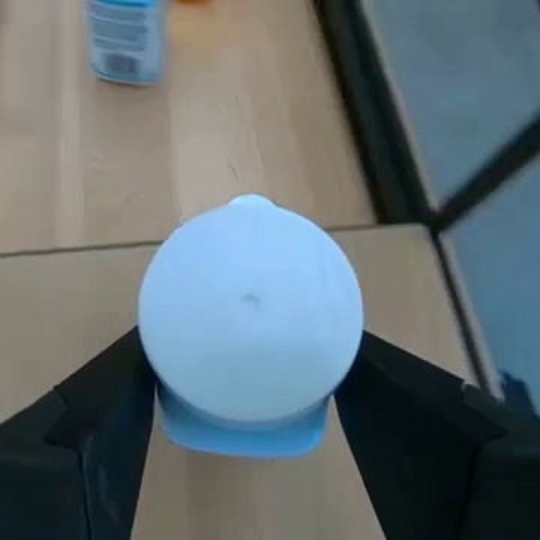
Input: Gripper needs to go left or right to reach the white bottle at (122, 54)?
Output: Left, as far as I can tell.
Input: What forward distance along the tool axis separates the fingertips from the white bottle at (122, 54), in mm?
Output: Around 178 millimeters to go.
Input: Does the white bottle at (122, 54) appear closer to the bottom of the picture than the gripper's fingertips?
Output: No.
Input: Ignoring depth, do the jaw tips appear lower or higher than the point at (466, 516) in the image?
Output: In the image, the jaw tips appear higher than the point at (466, 516).
